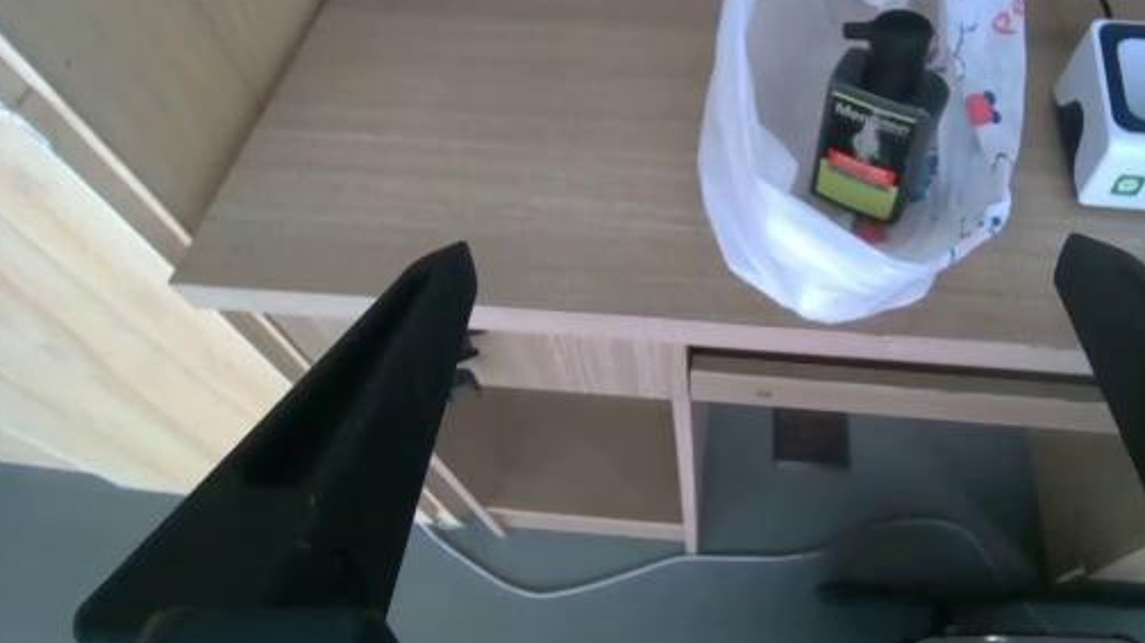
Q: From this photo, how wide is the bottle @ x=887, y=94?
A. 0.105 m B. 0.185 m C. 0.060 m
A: C
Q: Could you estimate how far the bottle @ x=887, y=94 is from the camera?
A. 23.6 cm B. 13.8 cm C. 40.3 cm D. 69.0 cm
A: C
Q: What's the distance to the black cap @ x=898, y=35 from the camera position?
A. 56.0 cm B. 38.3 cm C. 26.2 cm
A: B
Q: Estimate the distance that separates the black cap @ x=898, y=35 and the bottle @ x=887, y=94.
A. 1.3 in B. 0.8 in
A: A
